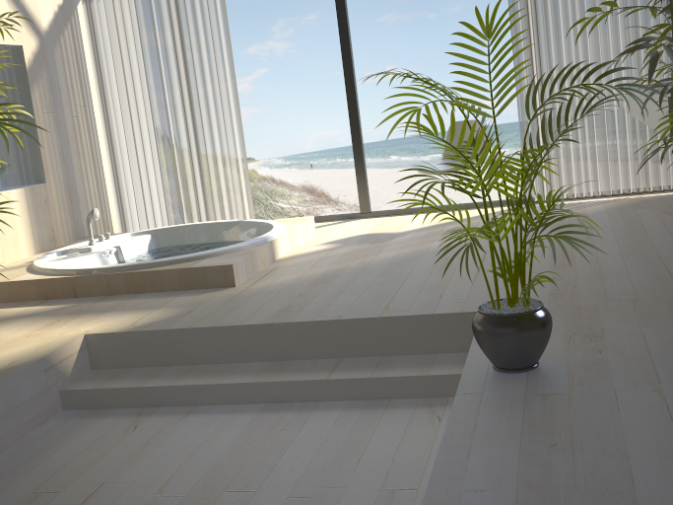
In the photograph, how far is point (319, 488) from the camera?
9.07 feet

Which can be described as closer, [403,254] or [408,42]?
[403,254]

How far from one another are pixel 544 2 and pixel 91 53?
350 cm

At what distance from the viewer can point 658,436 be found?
86.7 inches

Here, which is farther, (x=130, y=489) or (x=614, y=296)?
(x=614, y=296)

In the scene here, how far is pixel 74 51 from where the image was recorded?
6.74 metres

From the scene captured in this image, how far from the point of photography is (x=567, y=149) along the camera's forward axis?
20.2 feet

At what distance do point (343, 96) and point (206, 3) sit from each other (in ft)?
33.2

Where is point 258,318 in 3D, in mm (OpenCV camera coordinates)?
(-352, 296, 3965)

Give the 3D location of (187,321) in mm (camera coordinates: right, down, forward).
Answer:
(-692, 318, 4082)

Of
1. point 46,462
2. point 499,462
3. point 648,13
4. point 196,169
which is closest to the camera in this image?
point 499,462

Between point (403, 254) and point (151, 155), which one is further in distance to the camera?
point (151, 155)

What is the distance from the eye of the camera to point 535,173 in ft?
8.95

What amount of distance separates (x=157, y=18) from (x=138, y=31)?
196 millimetres

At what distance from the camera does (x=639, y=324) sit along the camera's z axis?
3155 millimetres

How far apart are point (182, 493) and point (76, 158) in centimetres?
434

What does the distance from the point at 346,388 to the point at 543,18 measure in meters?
3.65

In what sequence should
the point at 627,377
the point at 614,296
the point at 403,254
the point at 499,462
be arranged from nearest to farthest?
the point at 499,462 < the point at 627,377 < the point at 614,296 < the point at 403,254

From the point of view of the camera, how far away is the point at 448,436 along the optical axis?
93.3 inches

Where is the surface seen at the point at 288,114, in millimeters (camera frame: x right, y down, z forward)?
(-918, -2617, 16550)

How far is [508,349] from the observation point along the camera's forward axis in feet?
8.96

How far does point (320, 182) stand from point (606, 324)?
45.2ft

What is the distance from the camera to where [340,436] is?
125 inches
